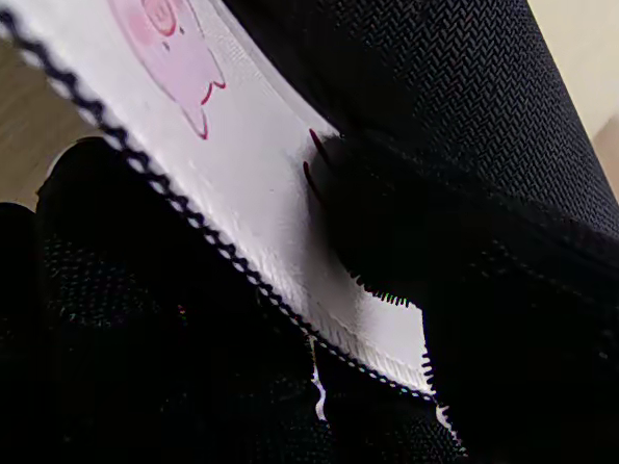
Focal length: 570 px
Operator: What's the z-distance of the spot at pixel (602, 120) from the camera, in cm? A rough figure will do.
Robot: 51
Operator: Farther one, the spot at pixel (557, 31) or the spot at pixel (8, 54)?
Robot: spot at pixel (557, 31)
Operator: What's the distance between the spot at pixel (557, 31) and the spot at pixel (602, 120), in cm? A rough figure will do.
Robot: 24
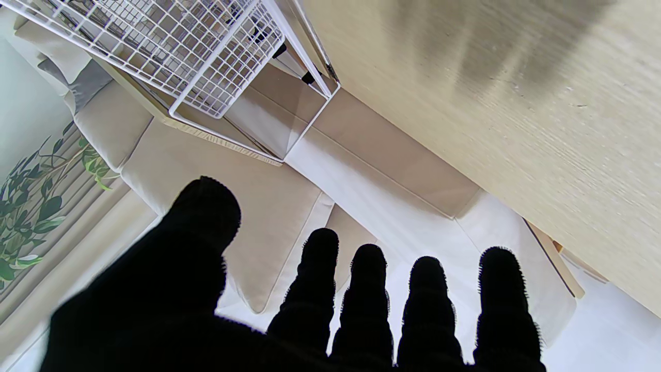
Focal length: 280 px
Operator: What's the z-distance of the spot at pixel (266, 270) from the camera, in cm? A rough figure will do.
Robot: 49
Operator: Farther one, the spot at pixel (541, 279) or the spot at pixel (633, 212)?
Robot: spot at pixel (541, 279)
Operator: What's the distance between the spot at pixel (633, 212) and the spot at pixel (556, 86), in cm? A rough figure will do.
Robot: 11
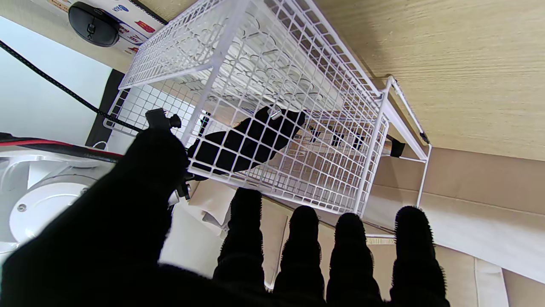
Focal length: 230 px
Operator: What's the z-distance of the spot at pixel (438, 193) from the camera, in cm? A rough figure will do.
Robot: 40
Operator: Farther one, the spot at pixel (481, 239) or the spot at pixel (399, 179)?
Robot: spot at pixel (399, 179)
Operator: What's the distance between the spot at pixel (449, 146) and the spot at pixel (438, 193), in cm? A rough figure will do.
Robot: 8
